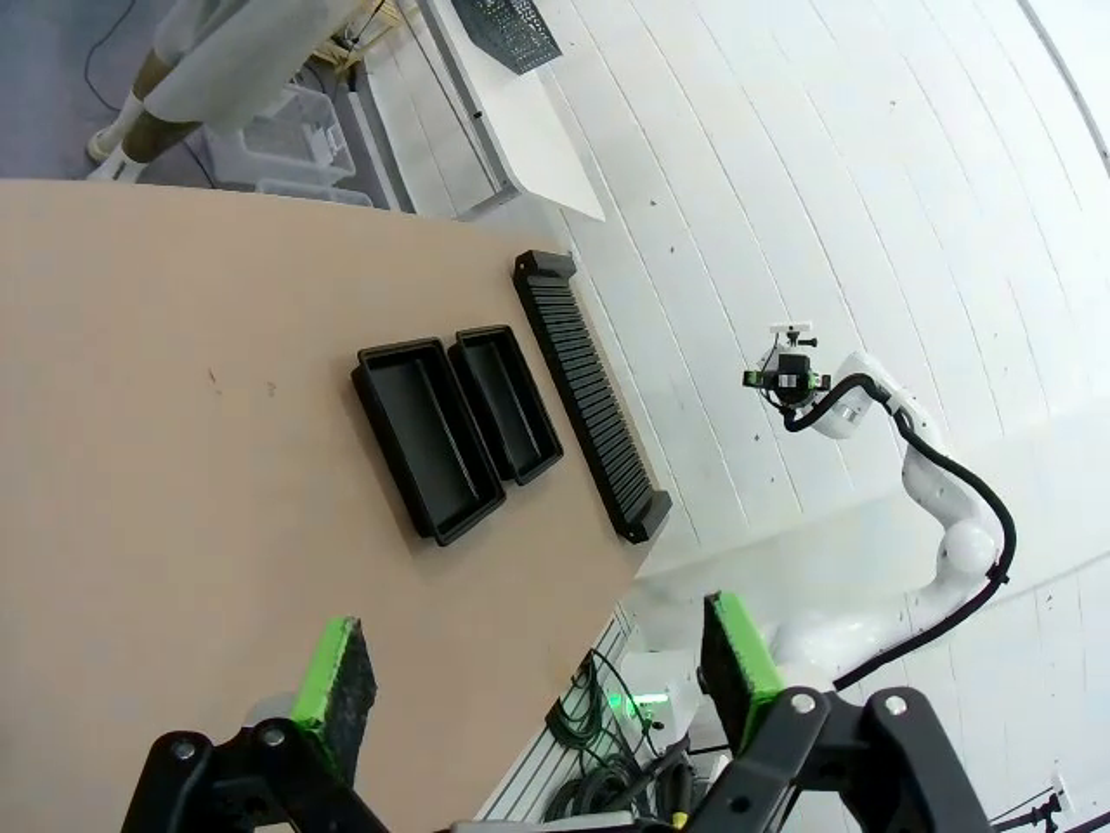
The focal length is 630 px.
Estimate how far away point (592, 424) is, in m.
0.96
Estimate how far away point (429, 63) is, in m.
2.35
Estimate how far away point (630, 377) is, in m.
2.21
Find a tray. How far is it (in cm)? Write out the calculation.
Pixel: (406, 386)
Endpoints: (390, 346), (467, 530)
Size in the image = sqrt((467 - 390)^2 + (530 - 346)^2) = 199 px
Real size ≈ 19.0 cm
Distance from the camera = focal length * real size / size in the image = 630 * 19.0 / 199 = 60.2 cm
